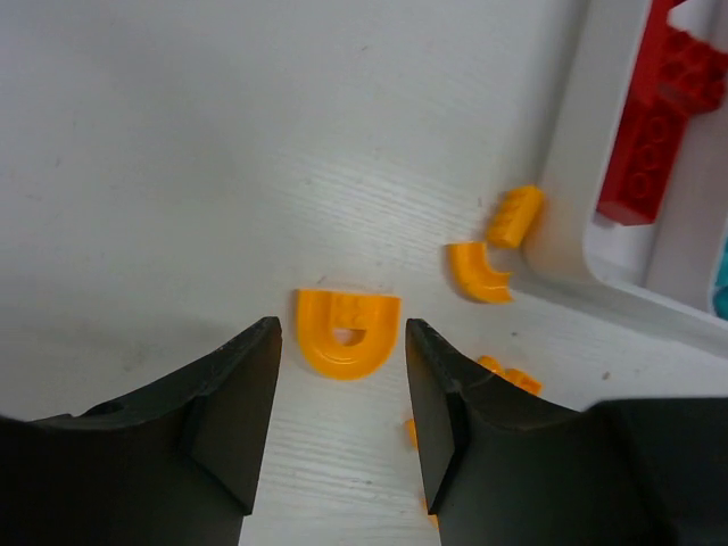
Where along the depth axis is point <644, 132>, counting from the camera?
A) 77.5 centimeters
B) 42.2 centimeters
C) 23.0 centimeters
C)
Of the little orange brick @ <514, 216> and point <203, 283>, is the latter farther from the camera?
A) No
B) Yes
A)
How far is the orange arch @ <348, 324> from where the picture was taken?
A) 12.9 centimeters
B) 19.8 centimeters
B)
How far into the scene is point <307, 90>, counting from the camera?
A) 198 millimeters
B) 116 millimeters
A)
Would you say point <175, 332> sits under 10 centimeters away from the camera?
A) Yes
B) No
B)
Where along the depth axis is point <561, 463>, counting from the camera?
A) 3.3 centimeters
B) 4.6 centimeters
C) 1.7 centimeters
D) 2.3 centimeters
B)
